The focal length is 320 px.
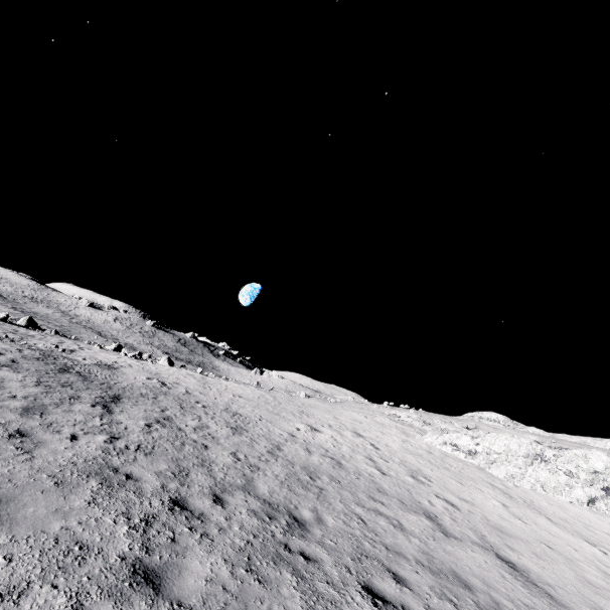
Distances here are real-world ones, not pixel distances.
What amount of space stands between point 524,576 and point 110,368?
73.2 ft

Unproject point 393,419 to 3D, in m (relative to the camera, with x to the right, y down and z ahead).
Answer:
(7.11, 9.34, 26.13)

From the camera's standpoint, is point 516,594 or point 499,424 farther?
point 499,424

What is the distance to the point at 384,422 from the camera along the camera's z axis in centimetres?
2481

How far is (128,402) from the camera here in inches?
532

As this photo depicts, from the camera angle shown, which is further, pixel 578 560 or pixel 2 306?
pixel 2 306

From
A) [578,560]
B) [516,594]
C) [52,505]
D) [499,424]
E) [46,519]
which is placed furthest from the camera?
[499,424]

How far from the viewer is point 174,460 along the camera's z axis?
886cm

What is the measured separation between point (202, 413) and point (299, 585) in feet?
37.6

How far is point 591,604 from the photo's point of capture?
8.14 meters

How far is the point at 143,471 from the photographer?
757cm

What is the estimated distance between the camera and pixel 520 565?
918 centimetres

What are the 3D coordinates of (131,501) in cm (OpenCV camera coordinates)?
(-335, 381, 619)

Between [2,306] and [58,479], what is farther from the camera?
[2,306]

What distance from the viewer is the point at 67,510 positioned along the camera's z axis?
17.4 feet

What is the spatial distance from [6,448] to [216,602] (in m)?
5.39

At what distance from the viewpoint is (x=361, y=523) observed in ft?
28.6

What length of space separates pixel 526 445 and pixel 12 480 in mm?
21439

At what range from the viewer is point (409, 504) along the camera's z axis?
37.0 feet

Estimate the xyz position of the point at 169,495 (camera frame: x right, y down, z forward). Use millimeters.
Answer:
(-2900, 4107, 6881)

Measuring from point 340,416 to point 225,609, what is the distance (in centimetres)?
2104

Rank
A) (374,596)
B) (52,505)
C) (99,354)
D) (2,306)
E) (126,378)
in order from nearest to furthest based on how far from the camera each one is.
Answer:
(52,505) → (374,596) → (126,378) → (99,354) → (2,306)

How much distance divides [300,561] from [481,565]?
5.57m
